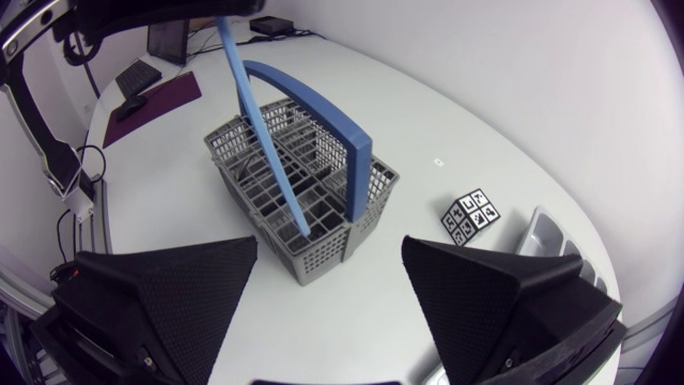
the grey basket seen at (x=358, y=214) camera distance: 22.0 cm
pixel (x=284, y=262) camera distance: 27.7 cm
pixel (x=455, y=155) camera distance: 46.8 cm
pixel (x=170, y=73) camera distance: 72.0 cm
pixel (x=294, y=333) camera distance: 25.6 cm
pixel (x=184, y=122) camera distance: 51.5 cm
